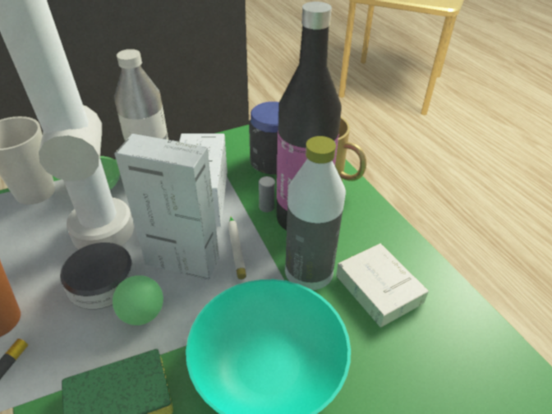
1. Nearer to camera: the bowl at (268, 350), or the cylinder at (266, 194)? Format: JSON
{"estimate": "bowl"}
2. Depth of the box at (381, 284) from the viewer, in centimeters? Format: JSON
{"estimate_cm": 56.5}
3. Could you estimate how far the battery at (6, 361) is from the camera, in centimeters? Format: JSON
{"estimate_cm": 49.7}
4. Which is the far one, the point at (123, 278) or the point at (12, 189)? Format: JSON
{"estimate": "point at (12, 189)"}
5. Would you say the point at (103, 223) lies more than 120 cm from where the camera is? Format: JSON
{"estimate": false}
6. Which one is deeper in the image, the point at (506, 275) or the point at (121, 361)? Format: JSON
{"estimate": "point at (506, 275)"}
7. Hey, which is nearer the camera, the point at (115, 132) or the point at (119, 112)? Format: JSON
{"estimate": "point at (119, 112)"}
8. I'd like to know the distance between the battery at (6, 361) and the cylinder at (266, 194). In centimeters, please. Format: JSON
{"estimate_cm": 37.3}
